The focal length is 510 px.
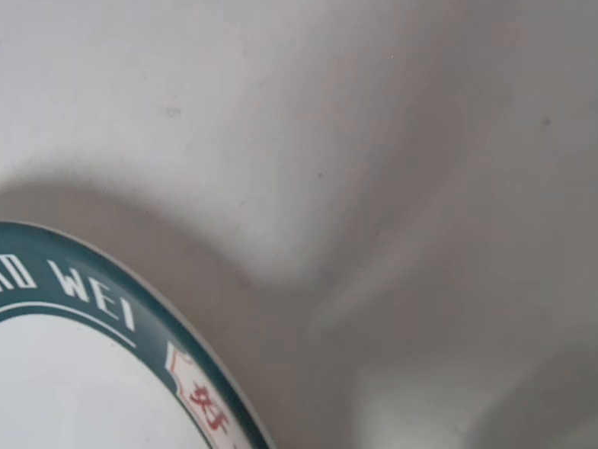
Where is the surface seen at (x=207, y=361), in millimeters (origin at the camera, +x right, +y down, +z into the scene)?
(-20, 28, 108)

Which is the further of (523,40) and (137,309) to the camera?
(137,309)

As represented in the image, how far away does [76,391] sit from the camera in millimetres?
140

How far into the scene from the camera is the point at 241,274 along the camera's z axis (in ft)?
0.38

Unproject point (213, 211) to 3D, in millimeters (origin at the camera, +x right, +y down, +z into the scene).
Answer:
(-20, -2, 118)

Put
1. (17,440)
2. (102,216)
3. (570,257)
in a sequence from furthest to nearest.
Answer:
(17,440) → (102,216) → (570,257)

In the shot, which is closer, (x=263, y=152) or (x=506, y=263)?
(x=506, y=263)

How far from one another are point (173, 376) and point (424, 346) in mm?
58

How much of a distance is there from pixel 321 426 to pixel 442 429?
0.03 m

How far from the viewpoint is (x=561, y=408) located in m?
0.09

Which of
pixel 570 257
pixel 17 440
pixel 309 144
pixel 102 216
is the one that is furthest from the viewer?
pixel 17 440

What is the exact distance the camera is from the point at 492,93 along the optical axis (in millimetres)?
90

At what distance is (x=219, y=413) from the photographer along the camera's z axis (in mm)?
111

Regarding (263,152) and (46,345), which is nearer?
(263,152)

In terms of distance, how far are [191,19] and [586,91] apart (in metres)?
0.08

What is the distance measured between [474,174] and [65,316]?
0.10 m

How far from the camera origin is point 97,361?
0.13m

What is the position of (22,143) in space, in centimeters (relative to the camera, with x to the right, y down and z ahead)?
(-7.7, -2.0, 14.4)

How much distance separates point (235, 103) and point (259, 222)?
0.02 meters

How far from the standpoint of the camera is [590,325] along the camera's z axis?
0.281 feet

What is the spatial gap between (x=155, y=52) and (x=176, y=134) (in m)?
0.02

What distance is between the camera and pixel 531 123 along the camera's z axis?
0.09 meters

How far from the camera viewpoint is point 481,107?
0.298ft
